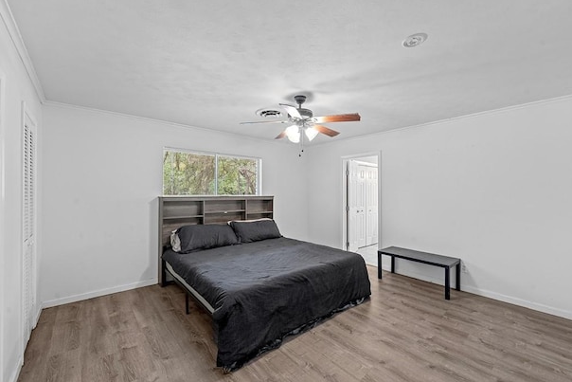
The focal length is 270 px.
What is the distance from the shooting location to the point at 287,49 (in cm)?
201

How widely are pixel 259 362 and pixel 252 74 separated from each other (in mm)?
2490

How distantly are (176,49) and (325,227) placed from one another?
4586 millimetres

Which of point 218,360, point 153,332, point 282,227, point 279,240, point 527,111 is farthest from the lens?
point 282,227

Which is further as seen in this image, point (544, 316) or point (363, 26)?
point (544, 316)

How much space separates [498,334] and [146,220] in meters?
4.46

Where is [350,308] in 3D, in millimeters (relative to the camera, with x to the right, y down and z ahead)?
(789, 1425, 3274)

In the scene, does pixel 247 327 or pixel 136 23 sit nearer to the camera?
pixel 136 23

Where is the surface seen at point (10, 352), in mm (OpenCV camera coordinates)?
(-1926, 1127, 1907)

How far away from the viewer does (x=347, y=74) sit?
2439 mm

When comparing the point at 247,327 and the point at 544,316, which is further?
the point at 544,316

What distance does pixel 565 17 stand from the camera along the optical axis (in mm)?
1638

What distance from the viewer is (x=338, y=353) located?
93.8 inches

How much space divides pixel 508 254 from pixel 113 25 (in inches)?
183

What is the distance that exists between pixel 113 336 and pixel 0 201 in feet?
5.47

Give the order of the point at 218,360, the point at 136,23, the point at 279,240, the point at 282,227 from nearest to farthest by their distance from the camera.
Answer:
the point at 136,23 → the point at 218,360 → the point at 279,240 → the point at 282,227

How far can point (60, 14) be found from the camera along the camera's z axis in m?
1.67

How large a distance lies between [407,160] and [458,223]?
122 cm

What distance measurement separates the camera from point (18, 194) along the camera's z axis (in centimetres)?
210

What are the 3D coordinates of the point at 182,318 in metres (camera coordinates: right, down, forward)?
(-1.15, 1.41, 3.02)

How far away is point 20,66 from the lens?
213 centimetres

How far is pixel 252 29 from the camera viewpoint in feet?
5.83

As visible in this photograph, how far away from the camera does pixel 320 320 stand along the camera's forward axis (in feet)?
9.69
